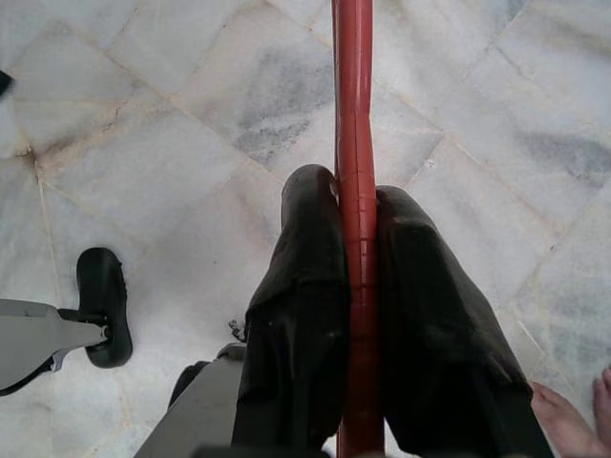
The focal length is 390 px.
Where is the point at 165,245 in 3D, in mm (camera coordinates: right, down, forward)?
(-231, 35, 625)

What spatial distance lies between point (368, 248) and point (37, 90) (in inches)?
29.64

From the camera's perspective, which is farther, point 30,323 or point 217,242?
point 217,242

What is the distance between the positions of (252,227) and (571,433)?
21.33 inches

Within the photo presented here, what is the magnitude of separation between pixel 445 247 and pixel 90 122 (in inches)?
27.66

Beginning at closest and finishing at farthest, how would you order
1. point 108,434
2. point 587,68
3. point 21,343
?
point 21,343
point 108,434
point 587,68

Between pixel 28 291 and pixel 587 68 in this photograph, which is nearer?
pixel 28 291

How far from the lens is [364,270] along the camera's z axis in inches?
2.78

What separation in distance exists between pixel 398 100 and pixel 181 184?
1.298 ft

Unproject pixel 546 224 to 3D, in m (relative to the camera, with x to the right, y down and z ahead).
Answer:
(0.417, 0.001, 0.677)

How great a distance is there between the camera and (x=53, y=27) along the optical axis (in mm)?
638

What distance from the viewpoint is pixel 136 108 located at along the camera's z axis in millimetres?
638

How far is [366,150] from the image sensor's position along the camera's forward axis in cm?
8.1

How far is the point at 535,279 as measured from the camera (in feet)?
2.196

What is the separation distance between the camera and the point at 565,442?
0.528 m

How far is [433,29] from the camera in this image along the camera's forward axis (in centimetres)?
68.6

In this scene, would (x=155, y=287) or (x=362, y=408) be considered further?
(x=155, y=287)

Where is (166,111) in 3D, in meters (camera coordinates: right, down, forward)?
(-0.236, -0.188, 0.641)

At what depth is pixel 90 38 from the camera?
0.640 metres

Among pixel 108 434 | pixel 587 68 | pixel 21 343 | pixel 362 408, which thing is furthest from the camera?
pixel 587 68

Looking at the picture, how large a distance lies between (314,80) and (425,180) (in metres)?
0.256

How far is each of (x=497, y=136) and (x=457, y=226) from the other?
17.6 cm

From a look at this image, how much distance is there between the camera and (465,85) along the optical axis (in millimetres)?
683
